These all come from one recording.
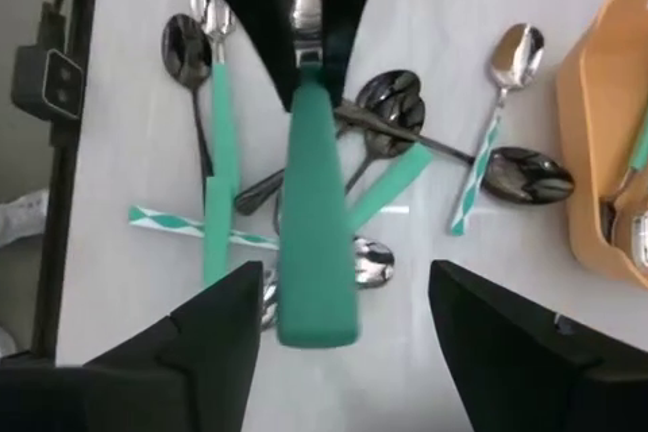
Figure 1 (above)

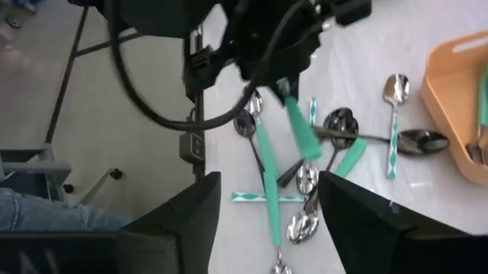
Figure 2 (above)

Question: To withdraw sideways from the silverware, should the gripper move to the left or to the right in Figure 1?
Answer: Right.

